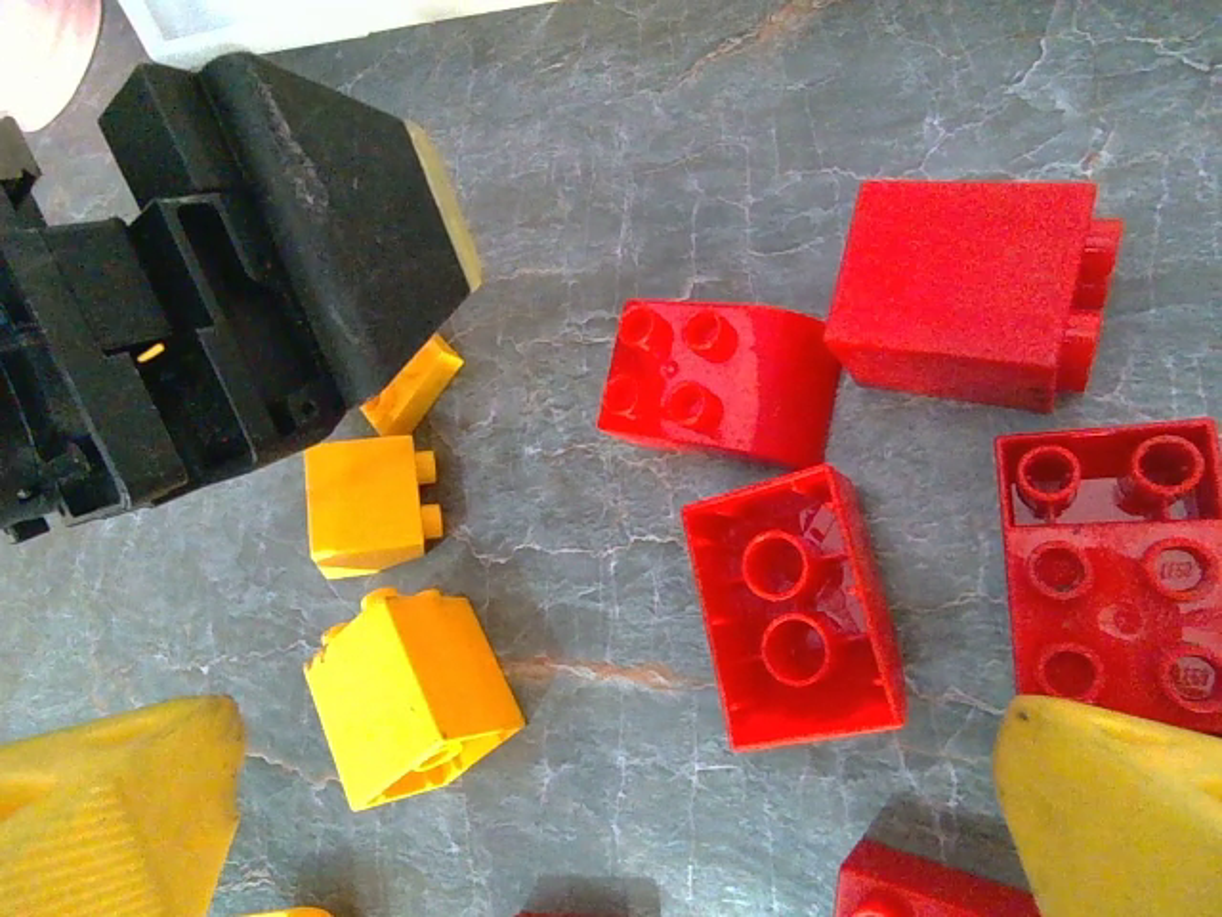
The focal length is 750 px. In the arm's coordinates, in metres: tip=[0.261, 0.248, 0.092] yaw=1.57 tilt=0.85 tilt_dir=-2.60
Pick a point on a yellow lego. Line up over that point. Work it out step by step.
Yellow lego: at (413, 698)
Where the gripper would land: (768, 701)
Offset right in the image ≈ -0.078 m
Offset up in the image ≈ -0.002 m
Image right, in the arm's axes = (cos(yaw), sin(yaw)) = (cos(1.57), sin(1.57)) = (0.001, 1.000)
Image up, in the arm's axes = (-sin(yaw), cos(yaw)) = (-1.000, 0.001)
Move = offset right × image right + offset up × image up = -0.078 × (0.001, 1.000) + (-0.002) × (-1.000, 0.001) = (0.002, -0.078) m
Goal = tip + move = (0.261, 0.248) + (0.002, -0.078) = (0.263, 0.170) m
Length of the move = √(0.002² + (-0.078)²) = 0.078 m
Already lined up (within 0.02 m)? 0.078 ≥ 0.02, so no
